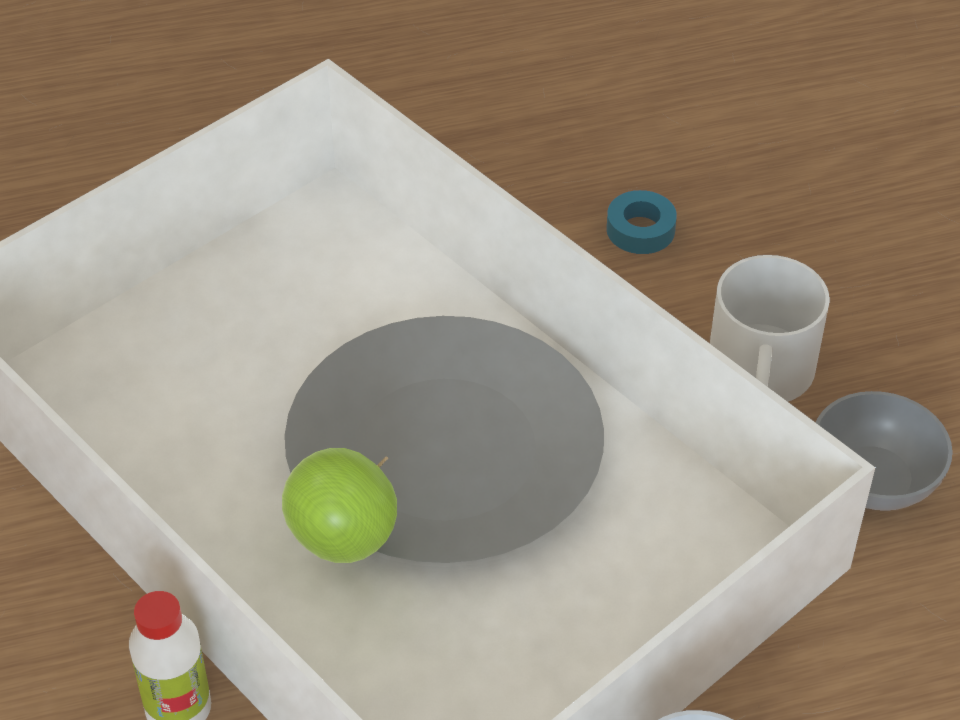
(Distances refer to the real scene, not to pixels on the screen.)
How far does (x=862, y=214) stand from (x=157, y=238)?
609mm

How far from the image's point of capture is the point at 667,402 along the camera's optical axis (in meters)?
1.486

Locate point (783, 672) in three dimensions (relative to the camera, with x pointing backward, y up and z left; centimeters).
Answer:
(-136.2, -22.2, -21.6)

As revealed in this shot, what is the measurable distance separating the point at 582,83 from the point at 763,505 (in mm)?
512

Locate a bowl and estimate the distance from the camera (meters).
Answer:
(892, 445), 1.491 meters

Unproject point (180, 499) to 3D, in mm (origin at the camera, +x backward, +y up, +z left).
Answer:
(-1460, -106, 229)

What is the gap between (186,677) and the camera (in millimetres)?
1283

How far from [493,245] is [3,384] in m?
0.410

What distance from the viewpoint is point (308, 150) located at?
1669mm

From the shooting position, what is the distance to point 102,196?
1522mm

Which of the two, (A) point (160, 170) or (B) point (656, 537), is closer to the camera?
(B) point (656, 537)

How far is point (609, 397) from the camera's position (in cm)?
152.9

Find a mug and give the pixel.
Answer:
[772,309]

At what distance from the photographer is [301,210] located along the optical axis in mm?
1672

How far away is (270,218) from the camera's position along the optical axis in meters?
1.665

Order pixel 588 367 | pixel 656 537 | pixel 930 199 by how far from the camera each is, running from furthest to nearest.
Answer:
pixel 930 199 > pixel 588 367 > pixel 656 537

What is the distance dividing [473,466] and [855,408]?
0.985ft

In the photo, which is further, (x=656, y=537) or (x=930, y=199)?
(x=930, y=199)

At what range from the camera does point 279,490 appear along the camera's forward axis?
4.811 feet
